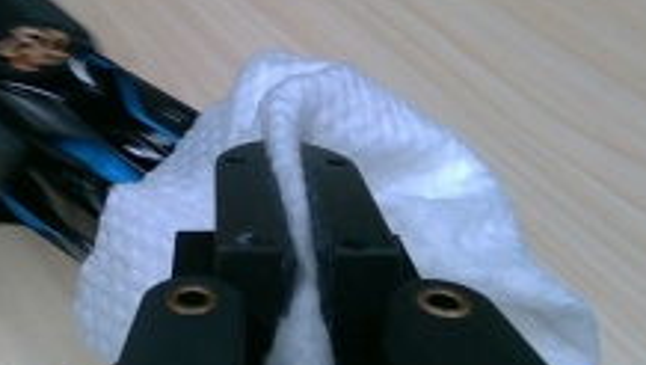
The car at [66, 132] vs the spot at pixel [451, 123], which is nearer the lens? The car at [66, 132]
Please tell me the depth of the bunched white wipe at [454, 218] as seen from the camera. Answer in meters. Approx. 0.106 meters
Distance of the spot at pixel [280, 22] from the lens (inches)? Approx. 10.4 inches
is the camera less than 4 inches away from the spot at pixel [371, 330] Yes
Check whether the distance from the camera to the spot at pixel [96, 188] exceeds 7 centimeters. Yes
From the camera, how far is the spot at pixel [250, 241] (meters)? Approx. 0.074 meters
